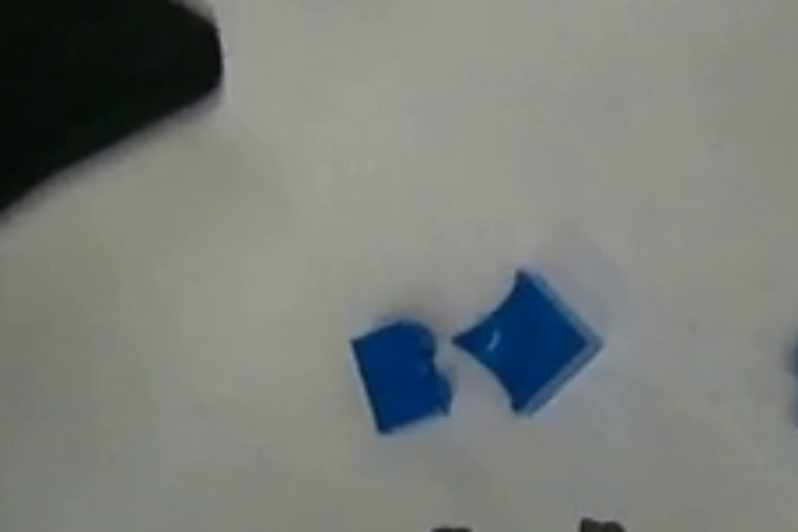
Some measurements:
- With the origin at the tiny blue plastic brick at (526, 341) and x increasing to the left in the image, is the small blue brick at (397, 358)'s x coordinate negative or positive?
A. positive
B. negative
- A
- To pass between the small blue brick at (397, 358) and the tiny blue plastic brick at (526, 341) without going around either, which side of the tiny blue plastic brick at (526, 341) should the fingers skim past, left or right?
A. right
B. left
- B
